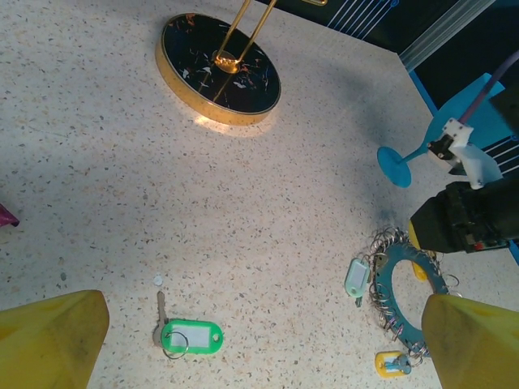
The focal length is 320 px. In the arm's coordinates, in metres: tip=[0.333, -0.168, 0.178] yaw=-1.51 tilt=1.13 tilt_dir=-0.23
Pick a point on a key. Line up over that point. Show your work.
Key: at (163, 320)
Where the gripper would land: (137, 356)
Error right in the picture ≈ 0.014 m
Error up in the picture ≈ 0.025 m
Picture right, in the arm's axes = (cos(yaw), sin(yaw)) = (cos(-1.51), sin(-1.51)) = (0.061, -0.998)
Picture up, in the arm's axes = (-sin(yaw), cos(yaw)) = (0.998, 0.061)
Move = error right × picture right + error up × picture up = 0.014 × (0.061, -0.998) + 0.025 × (0.998, 0.061) = (0.026, -0.012) m
New position = tip + move = (0.333, -0.168) + (0.026, -0.012) = (0.359, -0.180) m
Length of the move = √(0.026² + (-0.012)²) = 0.029 m
Already lined up (within 0.02 m)? 0.029 ≥ 0.02, so no
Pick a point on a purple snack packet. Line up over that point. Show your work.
Purple snack packet: at (6, 216)
Where the gripper would land: (137, 356)
Error right in the picture ≈ -0.101 m
Error up in the picture ≈ 0.073 m
Picture right, in the arm's axes = (cos(yaw), sin(yaw)) = (cos(-1.51), sin(-1.51)) = (0.061, -0.998)
Picture up, in the arm's axes = (-sin(yaw), cos(yaw)) = (0.998, 0.061)
Move = error right × picture right + error up × picture up = -0.101 × (0.061, -0.998) + 0.073 × (0.998, 0.061) = (0.067, 0.105) m
New position = tip + move = (0.333, -0.168) + (0.067, 0.105) = (0.400, -0.063) m
Length of the move = √(0.067² + 0.105²) = 0.125 m
Already lined up (within 0.02 m)? 0.125 ≥ 0.02, so no
